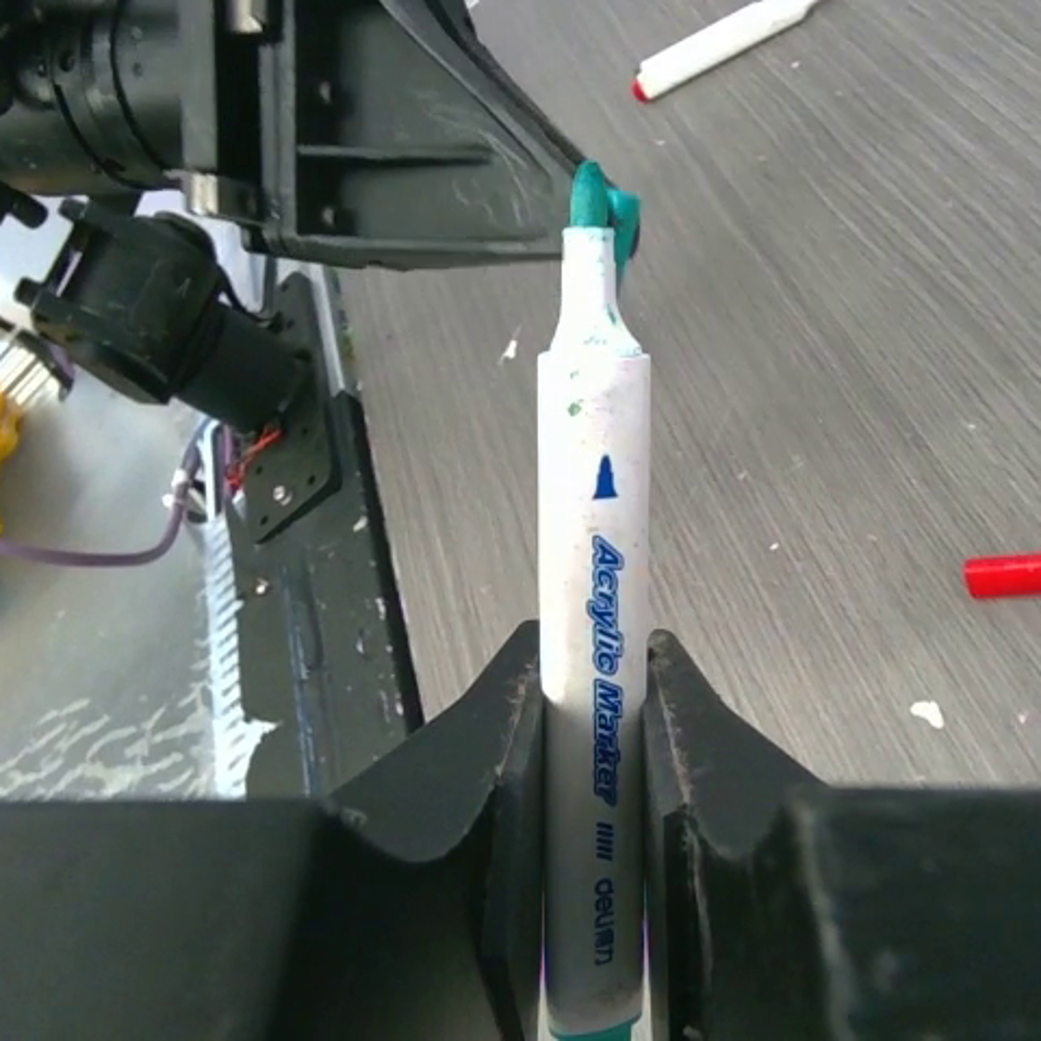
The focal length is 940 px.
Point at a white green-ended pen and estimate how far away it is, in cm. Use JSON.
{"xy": [593, 363], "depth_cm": 10.1}
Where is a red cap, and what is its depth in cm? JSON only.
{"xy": [1033, 573], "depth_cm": 27.4}
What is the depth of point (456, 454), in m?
0.466
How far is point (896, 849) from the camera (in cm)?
3.3
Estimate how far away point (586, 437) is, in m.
0.103
